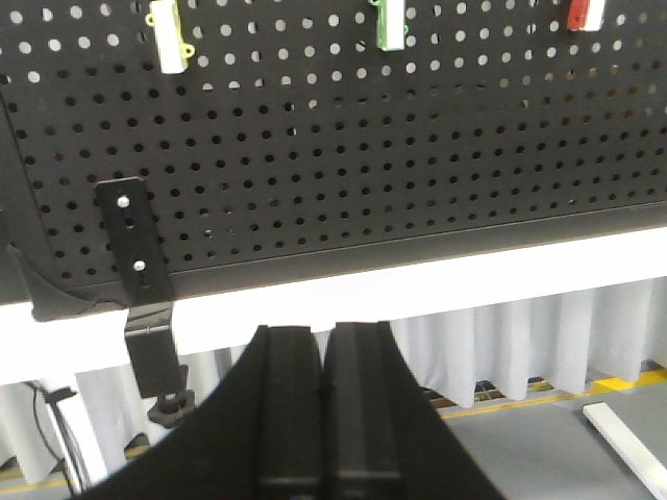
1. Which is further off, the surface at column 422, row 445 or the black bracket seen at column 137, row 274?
I think the black bracket seen at column 137, row 274.
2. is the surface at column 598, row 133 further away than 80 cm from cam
nope
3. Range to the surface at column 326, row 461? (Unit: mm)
I'd say 74 mm.
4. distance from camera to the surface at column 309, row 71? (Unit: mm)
324 mm.
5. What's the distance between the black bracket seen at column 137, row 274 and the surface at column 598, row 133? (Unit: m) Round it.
Roughly 0.34 m.
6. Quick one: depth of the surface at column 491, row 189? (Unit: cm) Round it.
Maybe 38 cm.
